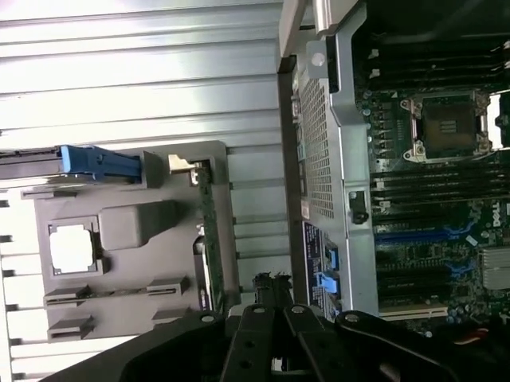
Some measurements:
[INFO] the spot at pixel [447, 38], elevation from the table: 1.7 centimeters
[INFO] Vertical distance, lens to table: 35.4 centimeters
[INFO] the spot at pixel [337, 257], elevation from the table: 14.5 centimeters
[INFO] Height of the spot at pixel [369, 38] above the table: 3.1 centimeters
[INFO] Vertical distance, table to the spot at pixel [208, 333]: 25.9 centimeters
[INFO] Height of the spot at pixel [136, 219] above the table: 14.5 centimeters
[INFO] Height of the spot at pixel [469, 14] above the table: 6.0 centimeters
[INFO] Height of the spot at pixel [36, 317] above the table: 0.0 centimeters
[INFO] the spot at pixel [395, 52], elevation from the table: 1.6 centimeters
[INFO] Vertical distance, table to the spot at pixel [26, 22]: 0.0 centimeters
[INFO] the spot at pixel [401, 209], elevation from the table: 1.6 centimeters
